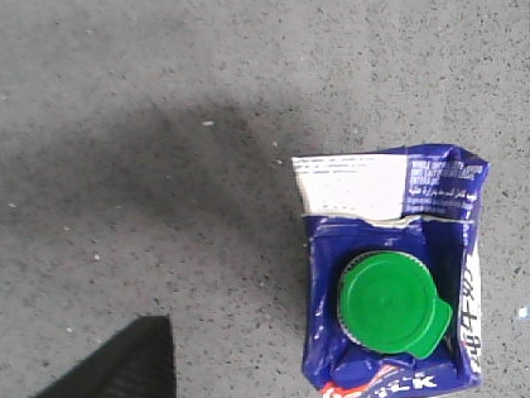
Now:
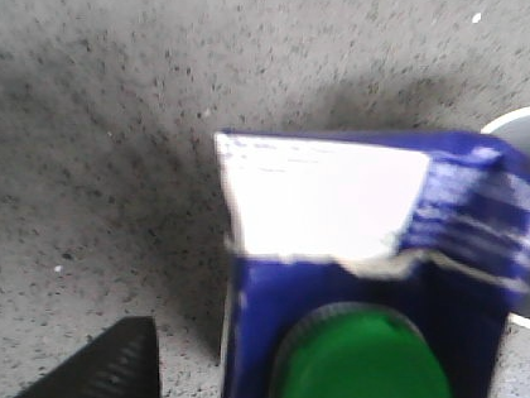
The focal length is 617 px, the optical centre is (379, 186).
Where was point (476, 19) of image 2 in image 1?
out of view
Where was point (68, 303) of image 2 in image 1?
[502, 224]
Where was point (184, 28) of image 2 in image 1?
out of view
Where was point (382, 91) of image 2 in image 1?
out of view
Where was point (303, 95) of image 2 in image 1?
out of view
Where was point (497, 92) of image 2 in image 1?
out of view
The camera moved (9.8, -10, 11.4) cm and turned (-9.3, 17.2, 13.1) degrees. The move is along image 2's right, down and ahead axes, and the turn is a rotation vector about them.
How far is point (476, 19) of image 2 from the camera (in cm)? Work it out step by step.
Match in image 1: out of view, so can't triangulate
Depth ≈ 34.7 cm
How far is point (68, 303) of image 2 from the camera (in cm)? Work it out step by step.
Match in image 1: (502, 224)
Lens distortion: small
Corrected for the turn = (502, 224) rotated by (9.3, -17.2, -13.1) degrees = (310, 116)
Parallax in x = 310 − 68 = 242 px
Pixels from centre = 310 − 379 = -69 px
Depth = (focal length × move right − pixels from centre × move ahead) ÷ parallax = (617 × 9.8 − (-69) × 11.4) ÷ 242 = (6046.6 − (-786.6)) ÷ 242 = 6833.2 ÷ 242 = 28.2 cm
